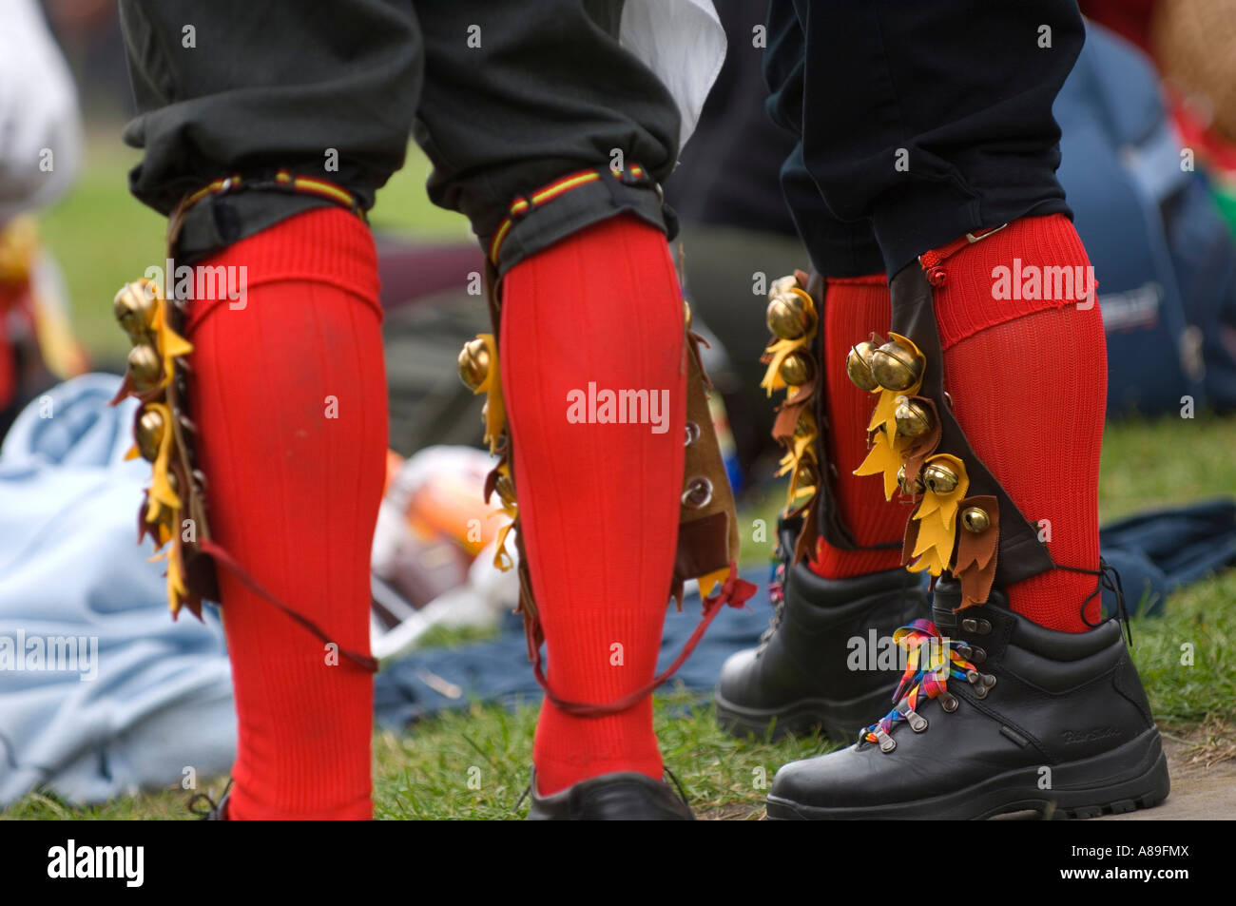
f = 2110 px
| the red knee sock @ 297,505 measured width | 0.4 feet |
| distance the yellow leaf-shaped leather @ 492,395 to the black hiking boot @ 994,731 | 1.3 feet |
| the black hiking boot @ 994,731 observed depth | 4.7 feet |
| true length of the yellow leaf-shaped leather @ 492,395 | 0.3 feet |
